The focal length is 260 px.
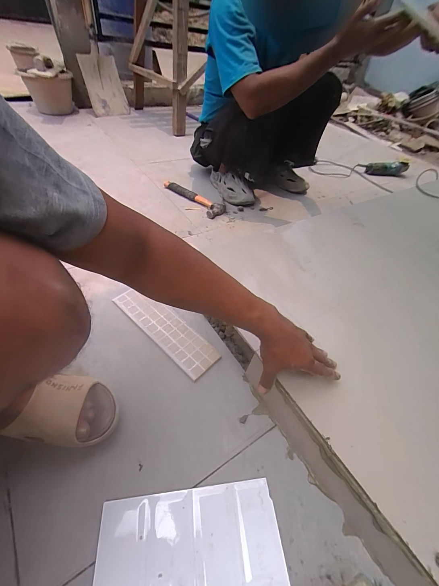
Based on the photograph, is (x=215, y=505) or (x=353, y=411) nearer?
(x=215, y=505)

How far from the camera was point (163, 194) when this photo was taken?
1.05 meters

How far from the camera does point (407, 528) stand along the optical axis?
33.0cm

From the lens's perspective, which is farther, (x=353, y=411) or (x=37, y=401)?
(x=353, y=411)

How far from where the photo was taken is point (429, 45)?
60.6 centimetres

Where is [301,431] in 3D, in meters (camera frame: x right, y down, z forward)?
(0.146, 0.246, 0.467)

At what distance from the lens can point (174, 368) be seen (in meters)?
0.54

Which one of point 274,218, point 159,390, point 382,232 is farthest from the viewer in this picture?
point 274,218

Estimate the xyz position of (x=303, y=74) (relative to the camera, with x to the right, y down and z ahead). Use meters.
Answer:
(0.223, -0.581, 0.698)

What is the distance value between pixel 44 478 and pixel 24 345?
375 mm

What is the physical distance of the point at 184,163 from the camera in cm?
126.3

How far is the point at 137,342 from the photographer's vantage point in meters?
0.57

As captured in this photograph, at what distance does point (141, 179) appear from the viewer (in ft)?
3.65

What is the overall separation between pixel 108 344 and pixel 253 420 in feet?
1.10

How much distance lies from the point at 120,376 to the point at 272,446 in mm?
315

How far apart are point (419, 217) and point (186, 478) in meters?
0.99

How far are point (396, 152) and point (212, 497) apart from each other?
2.36m

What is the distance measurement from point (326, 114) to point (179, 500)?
1149 millimetres

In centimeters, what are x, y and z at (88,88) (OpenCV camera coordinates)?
(-72.3, -112.6, 144.5)

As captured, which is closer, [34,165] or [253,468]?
[34,165]

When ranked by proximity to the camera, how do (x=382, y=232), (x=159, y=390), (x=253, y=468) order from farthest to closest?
(x=382, y=232) > (x=159, y=390) > (x=253, y=468)

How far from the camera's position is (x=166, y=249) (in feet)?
0.99

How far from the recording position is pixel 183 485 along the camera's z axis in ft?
1.33
